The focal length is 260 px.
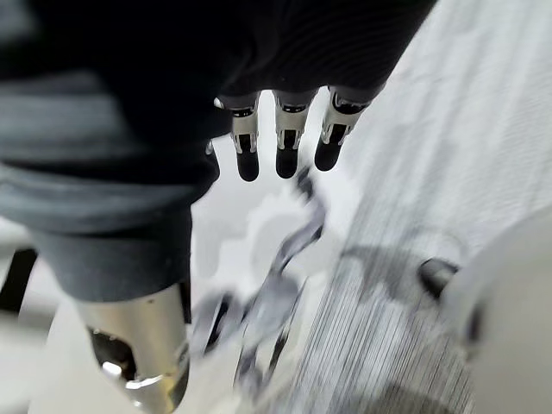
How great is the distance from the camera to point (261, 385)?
0.33 meters

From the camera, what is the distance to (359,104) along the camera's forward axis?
0.10 metres

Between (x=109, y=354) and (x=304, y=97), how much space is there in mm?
103

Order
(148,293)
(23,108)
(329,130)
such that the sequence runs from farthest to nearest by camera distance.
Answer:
(329,130), (148,293), (23,108)

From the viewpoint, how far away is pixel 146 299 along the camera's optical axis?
0.192 feet

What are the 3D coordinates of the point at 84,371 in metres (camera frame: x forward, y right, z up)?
(0.156, -0.111, -0.093)

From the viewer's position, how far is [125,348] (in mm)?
62

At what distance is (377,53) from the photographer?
0.201 ft

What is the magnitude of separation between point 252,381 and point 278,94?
0.31m

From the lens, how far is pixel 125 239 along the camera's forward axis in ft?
0.17

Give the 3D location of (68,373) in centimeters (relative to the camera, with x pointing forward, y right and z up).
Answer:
(15.2, -11.8, -9.2)

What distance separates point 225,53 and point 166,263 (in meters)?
0.04

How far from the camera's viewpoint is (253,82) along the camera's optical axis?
6.9 centimetres

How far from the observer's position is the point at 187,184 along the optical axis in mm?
54

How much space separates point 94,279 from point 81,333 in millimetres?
137

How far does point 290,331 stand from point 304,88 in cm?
34.1

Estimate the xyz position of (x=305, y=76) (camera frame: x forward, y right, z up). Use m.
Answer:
(0.066, 0.009, 0.036)

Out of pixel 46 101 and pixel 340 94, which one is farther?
pixel 340 94

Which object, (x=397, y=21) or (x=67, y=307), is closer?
(x=397, y=21)

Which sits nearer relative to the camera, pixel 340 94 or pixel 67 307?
pixel 340 94

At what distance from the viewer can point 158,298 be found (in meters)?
0.06

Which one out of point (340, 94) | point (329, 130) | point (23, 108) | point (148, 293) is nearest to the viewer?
point (23, 108)

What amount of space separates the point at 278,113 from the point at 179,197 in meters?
0.09
